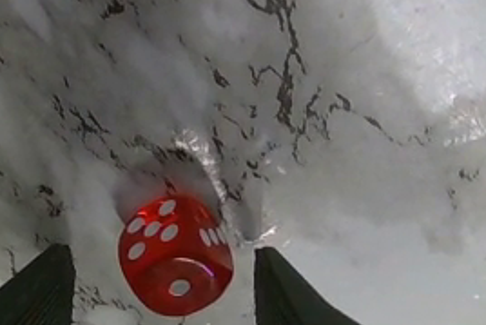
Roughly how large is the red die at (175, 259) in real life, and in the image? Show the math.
True span: about 2.3 cm
Edges: (148, 204), (200, 308)
Apparent span = sqrt((200 - 148)^2 + (308 - 204)^2) = 116 px
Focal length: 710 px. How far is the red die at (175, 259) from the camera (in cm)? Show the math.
Depth = focal length * true span / apparent span = 710 * 2.3 / 116 = 14.1 cm
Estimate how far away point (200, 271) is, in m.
0.136
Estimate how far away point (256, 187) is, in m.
0.147
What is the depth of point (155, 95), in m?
0.132
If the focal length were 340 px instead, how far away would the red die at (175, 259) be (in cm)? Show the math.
Depth = focal length * true span / apparent span = 340 * 2.3 / 116 = 6.7 cm
